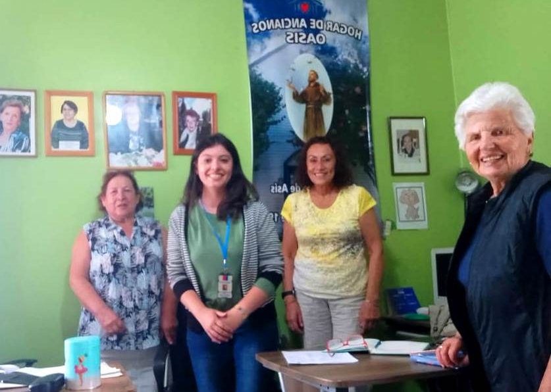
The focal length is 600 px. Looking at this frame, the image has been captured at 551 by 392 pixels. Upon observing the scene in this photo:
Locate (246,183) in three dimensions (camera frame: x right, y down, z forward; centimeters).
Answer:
(-13, -5, 266)

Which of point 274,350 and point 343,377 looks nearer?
point 343,377

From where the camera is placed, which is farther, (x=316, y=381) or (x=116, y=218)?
(x=116, y=218)

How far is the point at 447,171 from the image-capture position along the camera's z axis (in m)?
3.74

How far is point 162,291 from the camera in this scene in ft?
9.12

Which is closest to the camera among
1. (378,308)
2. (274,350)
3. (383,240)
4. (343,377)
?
(343,377)

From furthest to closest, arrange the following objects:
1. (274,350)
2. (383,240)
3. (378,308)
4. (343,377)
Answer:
(383,240) > (378,308) > (274,350) > (343,377)

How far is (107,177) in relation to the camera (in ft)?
9.35

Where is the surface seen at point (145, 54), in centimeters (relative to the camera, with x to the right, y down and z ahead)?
(-69, -75, 316)

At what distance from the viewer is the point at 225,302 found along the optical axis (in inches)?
98.4

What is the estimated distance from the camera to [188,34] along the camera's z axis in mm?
3256

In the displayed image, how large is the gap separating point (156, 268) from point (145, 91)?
3.20 feet

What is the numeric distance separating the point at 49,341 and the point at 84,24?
159cm

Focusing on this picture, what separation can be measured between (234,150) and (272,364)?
3.37ft

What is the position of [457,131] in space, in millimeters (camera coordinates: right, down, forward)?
(555, -197, 1826)

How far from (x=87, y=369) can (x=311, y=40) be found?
2466 mm

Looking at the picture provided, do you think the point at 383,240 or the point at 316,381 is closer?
the point at 316,381

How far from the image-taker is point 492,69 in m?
3.47

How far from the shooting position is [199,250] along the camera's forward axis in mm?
2506

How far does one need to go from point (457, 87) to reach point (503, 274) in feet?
8.20

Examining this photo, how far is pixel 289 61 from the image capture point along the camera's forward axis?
11.3ft

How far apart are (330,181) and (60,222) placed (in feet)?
4.44

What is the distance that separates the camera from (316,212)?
2.96 meters
